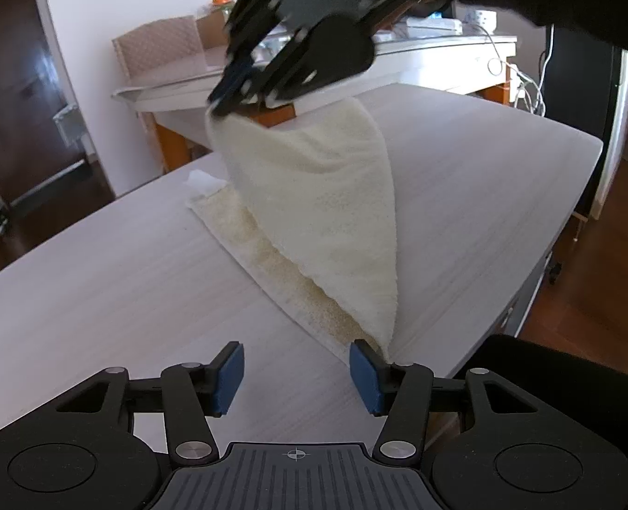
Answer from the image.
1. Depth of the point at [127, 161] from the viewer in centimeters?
170.0 centimeters.
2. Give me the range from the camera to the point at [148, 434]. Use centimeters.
14.5 centimeters.
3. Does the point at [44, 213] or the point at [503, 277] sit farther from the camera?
The point at [44, 213].
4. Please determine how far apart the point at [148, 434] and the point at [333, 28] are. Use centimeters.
25.2 centimeters.
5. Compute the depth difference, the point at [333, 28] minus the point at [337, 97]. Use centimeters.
-35.8 centimeters.
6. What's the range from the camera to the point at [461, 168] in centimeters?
31.7 centimeters.
